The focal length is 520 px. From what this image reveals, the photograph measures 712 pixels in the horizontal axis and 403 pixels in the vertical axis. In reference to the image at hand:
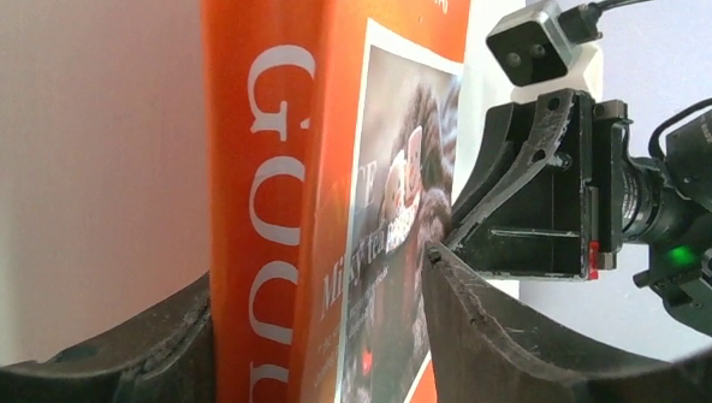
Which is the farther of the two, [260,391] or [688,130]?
[688,130]

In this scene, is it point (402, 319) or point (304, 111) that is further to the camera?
point (402, 319)

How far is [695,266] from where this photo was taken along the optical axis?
12.60 inches

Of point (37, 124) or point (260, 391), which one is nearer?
point (260, 391)

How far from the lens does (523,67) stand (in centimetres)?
31.7

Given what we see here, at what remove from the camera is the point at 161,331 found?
0.08 metres

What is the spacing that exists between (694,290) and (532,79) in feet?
0.54

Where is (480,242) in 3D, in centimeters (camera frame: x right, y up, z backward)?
(5.9, -1.9, -24.7)

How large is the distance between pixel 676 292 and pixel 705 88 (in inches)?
22.43

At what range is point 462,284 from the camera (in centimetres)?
10.8

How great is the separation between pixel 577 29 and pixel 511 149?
8.3cm

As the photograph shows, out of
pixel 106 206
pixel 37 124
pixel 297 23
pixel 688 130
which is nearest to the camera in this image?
pixel 297 23

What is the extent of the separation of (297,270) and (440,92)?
98mm

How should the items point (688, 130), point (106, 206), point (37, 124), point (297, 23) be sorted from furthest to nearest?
point (688, 130) > point (106, 206) > point (37, 124) > point (297, 23)

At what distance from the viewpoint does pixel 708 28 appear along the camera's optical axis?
2.461 ft

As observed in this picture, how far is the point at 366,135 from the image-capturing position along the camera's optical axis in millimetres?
101

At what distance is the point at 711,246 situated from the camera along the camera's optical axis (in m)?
0.32

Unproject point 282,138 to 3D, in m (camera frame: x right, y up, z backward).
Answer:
(-0.012, 0.010, -0.080)

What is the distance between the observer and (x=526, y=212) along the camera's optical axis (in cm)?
26.4

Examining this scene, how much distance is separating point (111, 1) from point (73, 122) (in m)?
0.04

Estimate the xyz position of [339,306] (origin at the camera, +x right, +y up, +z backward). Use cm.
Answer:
(-0.3, -2.0, -10.1)

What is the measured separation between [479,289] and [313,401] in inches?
1.52

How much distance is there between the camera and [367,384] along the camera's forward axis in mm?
127
